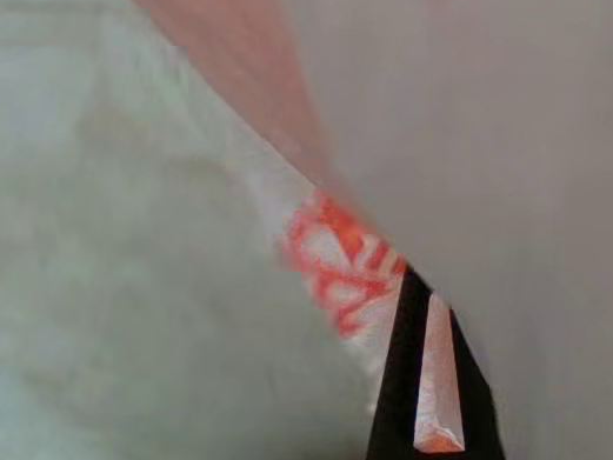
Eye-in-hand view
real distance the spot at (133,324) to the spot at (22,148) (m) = 0.140
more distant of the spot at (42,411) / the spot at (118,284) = spot at (42,411)
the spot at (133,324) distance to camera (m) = 0.479
